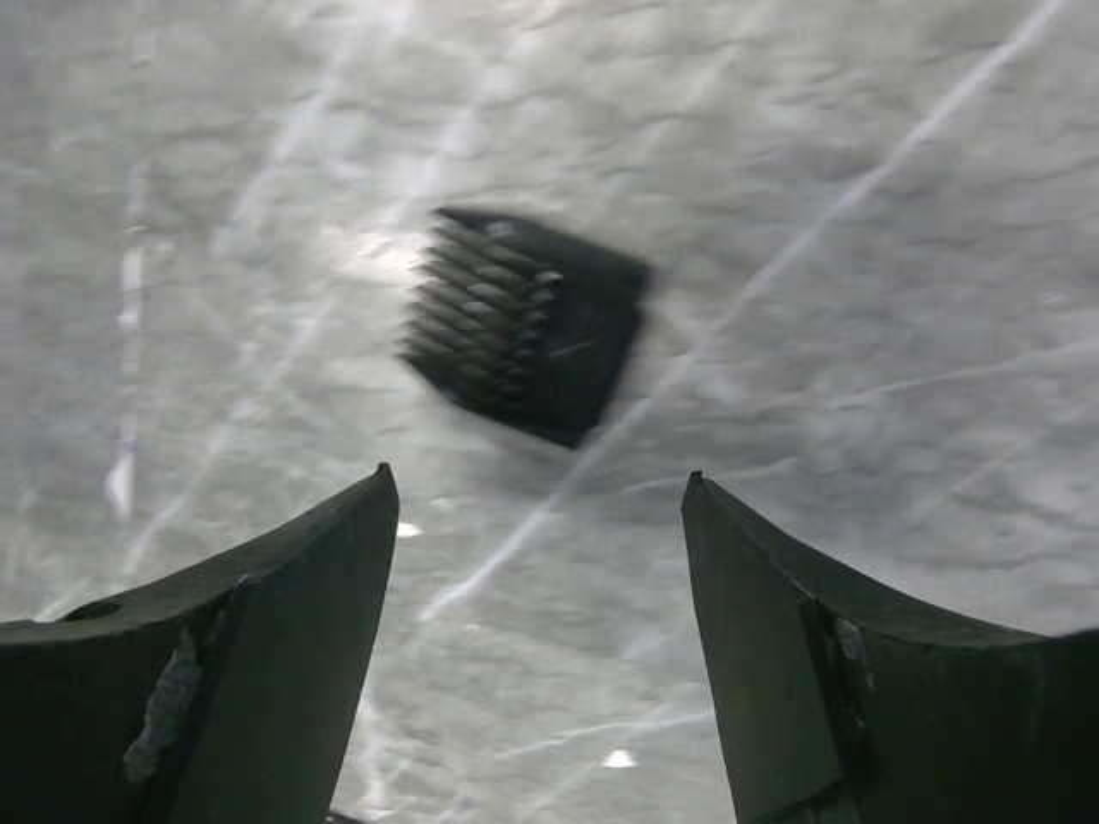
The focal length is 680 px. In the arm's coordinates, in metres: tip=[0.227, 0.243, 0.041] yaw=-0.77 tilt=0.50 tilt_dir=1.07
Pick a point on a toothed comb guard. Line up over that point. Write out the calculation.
Toothed comb guard: pixel (524, 325)
Spot straight below the gripper: (555, 447)
Gap right in the image ≈ -0.007 m
Gap up in the image ≈ 0.031 m
Image right, in the arm's axes = (cos(yaw), sin(yaw)) = (cos(-0.77), sin(-0.77)) = (0.718, -0.696)
Image up, in the arm's axes = (-sin(yaw), cos(yaw)) = (0.696, 0.718)
Move = gap right * image right + gap up * image up = -0.007 * (0.718, -0.696) + 0.031 * (0.696, 0.718) = (0.017, 0.027) m
Goal = tip + move = (0.227, 0.243) + (0.017, 0.027) = (0.244, 0.270) m
Distance to move = sqrt(0.017^2 + 0.027^2) = 0.032 m
Lined up already (within 0.02 m)? 0.032 >= 0.02, so no
